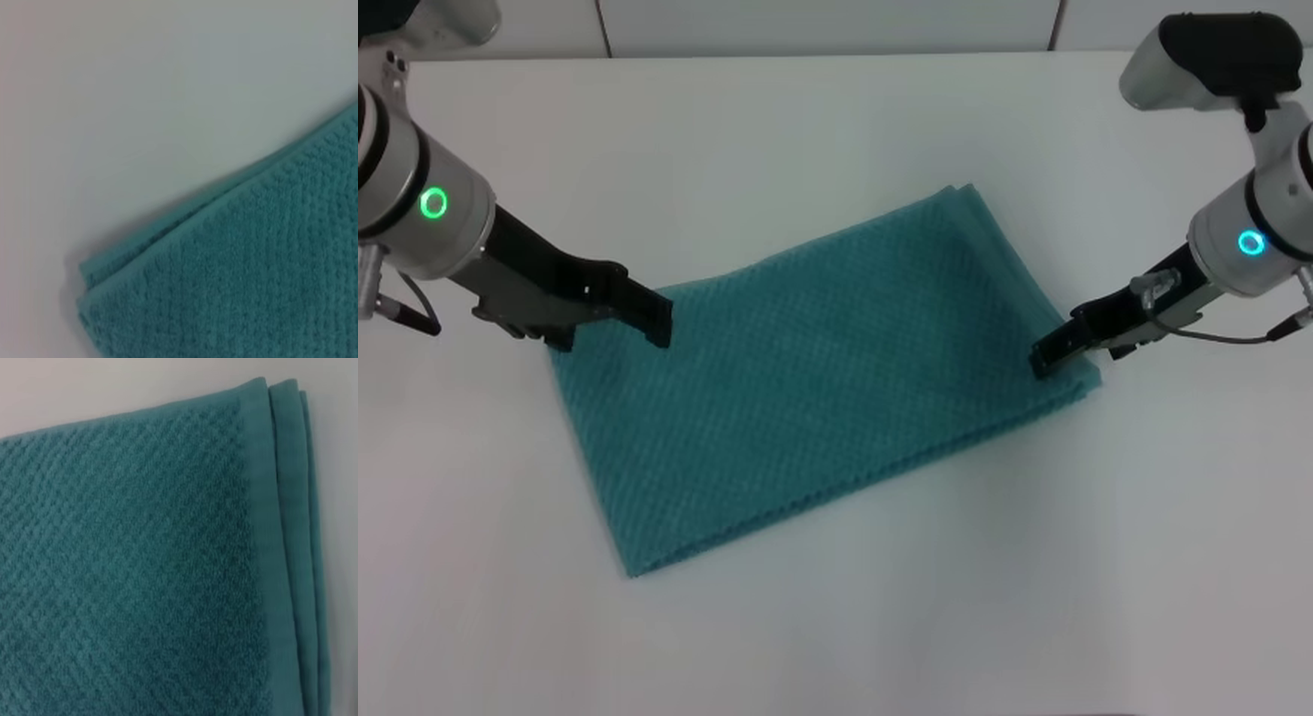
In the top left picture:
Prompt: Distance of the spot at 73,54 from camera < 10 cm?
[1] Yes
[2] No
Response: [2]

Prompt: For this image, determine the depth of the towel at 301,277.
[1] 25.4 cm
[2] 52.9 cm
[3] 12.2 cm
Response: [1]

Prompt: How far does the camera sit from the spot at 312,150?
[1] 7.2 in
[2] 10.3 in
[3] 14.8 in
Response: [2]

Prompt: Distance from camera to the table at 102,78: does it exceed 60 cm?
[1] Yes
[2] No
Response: [2]

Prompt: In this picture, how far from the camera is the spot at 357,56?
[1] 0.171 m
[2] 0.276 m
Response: [2]

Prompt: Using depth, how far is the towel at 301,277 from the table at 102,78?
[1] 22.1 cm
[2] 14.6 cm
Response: [2]

